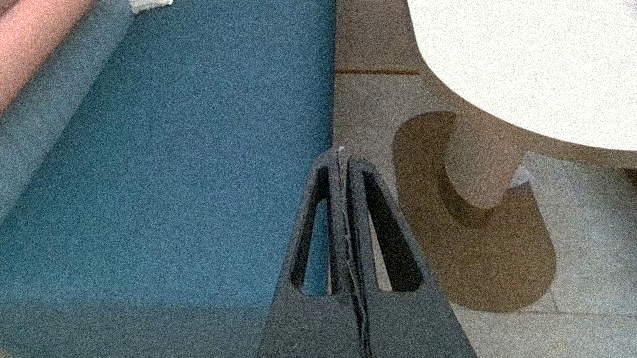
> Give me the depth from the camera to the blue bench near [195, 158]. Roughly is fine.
716 mm
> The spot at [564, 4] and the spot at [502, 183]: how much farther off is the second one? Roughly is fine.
548 mm
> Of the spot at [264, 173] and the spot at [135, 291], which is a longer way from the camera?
the spot at [264, 173]
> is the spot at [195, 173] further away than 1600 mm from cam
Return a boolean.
false
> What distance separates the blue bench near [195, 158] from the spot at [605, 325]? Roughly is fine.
1005 mm
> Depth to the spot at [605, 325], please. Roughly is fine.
1027 mm
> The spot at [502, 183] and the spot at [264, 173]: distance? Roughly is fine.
634 mm
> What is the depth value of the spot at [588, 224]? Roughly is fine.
1216 mm
